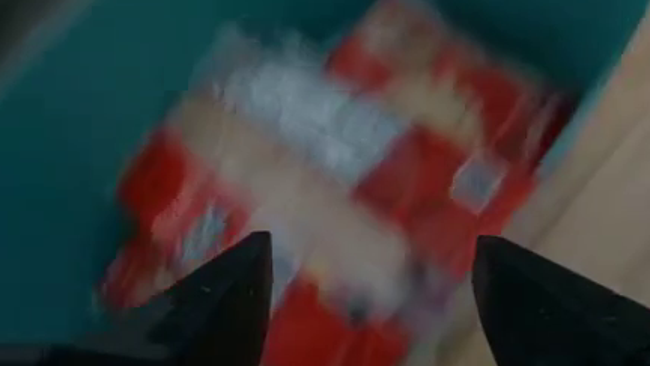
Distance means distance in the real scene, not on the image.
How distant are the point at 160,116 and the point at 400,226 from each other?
0.153m

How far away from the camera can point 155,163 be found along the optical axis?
218 mm

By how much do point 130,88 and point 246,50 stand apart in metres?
0.058

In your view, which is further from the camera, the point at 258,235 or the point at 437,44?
the point at 437,44

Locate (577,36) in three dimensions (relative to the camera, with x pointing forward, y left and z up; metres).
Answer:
(0.197, -0.104, 0.060)

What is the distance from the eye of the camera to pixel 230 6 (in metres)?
0.246

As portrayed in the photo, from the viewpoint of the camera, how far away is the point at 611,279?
0.648 ft

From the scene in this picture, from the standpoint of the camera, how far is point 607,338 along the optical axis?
0.205 feet

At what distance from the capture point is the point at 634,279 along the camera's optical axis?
0.638ft

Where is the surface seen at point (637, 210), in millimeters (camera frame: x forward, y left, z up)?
(205, -134, -12)

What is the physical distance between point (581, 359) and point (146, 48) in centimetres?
21.7

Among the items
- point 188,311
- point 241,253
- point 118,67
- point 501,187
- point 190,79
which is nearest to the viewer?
point 188,311

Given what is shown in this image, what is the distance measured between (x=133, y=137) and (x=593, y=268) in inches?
8.75

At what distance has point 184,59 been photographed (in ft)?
0.803

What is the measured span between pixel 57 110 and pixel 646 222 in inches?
10.11

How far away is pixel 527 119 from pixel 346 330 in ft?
0.309

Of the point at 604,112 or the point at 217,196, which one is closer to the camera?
the point at 217,196

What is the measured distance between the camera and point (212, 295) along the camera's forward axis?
0.074 m

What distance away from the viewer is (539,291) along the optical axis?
0.078 meters

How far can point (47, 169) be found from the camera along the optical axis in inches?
8.78

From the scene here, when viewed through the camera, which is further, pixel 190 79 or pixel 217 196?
pixel 190 79

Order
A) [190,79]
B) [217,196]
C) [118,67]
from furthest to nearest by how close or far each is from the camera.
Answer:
[190,79]
[118,67]
[217,196]

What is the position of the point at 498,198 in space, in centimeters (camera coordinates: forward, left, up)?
(15.2, -5.5, -0.5)
